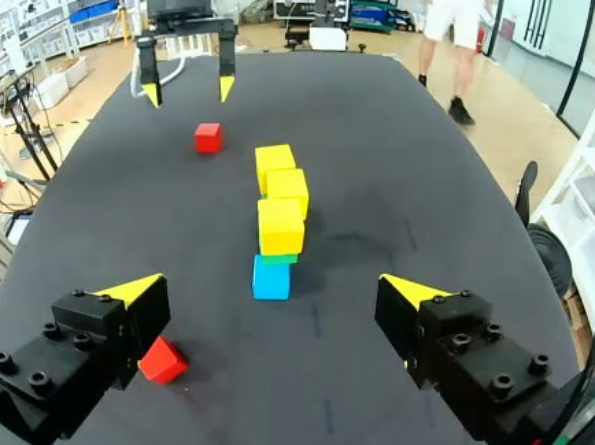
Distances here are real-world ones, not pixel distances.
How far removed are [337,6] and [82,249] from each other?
3839 mm

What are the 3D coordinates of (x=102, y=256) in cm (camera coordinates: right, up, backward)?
(-21.0, -4.6, -26.4)

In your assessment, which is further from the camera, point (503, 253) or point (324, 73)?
point (324, 73)

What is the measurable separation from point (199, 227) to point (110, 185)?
0.157 m

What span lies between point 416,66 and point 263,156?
298.7cm

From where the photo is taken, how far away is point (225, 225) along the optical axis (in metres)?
0.303

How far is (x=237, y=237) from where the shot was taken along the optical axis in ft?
0.967

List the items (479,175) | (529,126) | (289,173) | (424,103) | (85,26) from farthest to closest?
(85,26), (529,126), (424,103), (479,175), (289,173)

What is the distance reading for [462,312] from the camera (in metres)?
0.066

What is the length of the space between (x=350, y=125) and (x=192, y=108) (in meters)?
0.267

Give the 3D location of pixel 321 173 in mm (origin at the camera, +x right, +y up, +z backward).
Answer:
(30, 61, -358)

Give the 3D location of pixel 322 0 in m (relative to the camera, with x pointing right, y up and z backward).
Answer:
(0.247, 1.876, -1.939)

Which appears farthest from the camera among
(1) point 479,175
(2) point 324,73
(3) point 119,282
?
(2) point 324,73

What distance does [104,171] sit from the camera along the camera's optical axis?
344 mm

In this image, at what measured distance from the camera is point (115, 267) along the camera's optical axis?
10.20 inches

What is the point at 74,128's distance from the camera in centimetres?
167.0

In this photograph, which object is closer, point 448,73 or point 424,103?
point 424,103

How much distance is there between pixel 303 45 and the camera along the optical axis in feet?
8.207

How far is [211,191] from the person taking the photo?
0.332 metres

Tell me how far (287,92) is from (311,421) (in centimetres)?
49.0

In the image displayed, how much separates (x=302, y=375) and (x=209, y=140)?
0.301m

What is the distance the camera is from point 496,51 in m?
3.000

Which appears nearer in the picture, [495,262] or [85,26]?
[495,262]
